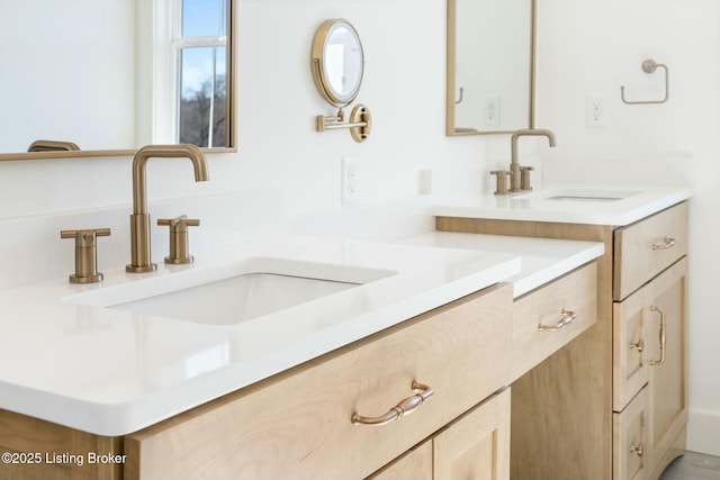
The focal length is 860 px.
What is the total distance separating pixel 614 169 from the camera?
287 cm

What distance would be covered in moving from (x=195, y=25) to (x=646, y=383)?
1514 mm

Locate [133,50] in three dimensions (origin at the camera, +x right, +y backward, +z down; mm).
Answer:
(-347, -1311, -291)

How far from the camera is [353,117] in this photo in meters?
1.90

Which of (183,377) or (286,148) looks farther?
(286,148)

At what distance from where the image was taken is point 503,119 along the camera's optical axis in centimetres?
270

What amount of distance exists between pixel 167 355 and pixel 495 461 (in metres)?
0.72

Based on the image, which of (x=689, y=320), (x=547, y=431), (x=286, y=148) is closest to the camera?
(x=286, y=148)

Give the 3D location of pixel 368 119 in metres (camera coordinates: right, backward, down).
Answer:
(0.02, -1.95, -0.27)

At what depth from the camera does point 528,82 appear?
9.58 ft

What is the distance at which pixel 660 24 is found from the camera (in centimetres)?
277

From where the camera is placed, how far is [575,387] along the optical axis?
6.89 feet

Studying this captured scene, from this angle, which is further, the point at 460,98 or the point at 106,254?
the point at 460,98

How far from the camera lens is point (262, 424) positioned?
821mm

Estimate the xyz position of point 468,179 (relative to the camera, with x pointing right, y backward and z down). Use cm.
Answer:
(31, -245, -17)

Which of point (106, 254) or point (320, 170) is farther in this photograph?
point (320, 170)

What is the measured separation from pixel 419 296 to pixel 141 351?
39 cm

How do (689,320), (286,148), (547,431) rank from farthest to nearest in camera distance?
(689,320) > (547,431) > (286,148)

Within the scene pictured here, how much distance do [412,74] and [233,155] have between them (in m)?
0.73

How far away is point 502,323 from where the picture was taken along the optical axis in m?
1.34

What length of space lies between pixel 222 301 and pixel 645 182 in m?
1.91

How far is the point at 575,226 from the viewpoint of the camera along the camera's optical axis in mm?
2029

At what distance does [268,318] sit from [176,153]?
1.21 ft
